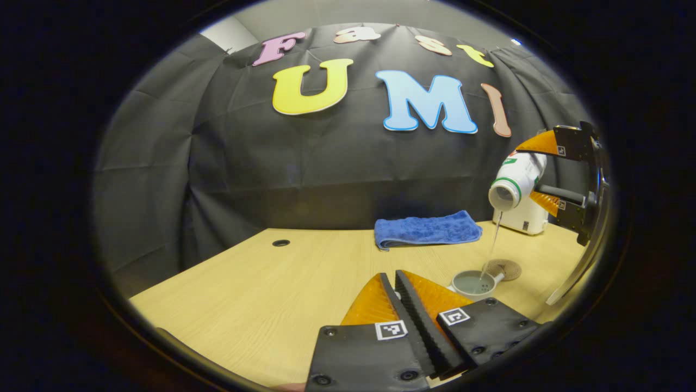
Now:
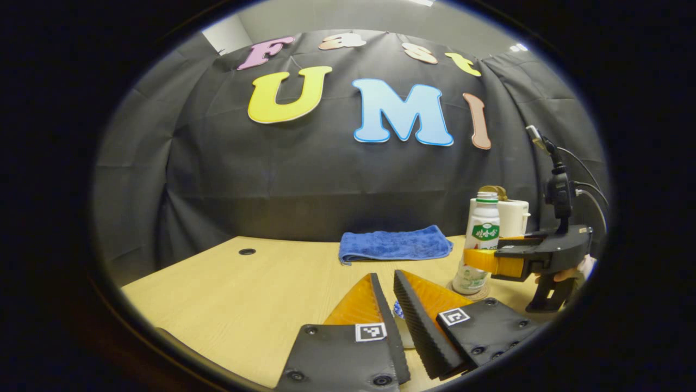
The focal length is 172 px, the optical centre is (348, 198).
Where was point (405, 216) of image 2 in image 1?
[436, 203]
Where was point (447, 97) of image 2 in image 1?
[466, 87]
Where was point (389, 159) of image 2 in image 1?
[419, 147]
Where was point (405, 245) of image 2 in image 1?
[438, 229]
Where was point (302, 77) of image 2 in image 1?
[324, 70]
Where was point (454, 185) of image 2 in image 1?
[480, 172]
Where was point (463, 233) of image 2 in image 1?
[490, 218]
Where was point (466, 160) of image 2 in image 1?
[490, 147]
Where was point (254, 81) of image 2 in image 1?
[275, 75]
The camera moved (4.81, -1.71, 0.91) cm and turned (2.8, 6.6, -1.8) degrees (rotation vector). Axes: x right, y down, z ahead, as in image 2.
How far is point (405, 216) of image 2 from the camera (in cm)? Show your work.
In image 1: (436, 203)
Lens distortion: too large to triangulate
Depth by eye: about 59.8 cm
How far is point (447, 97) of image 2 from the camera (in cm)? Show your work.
In image 1: (466, 87)
Lens distortion: too large to triangulate
Depth by eye: about 55.6 cm
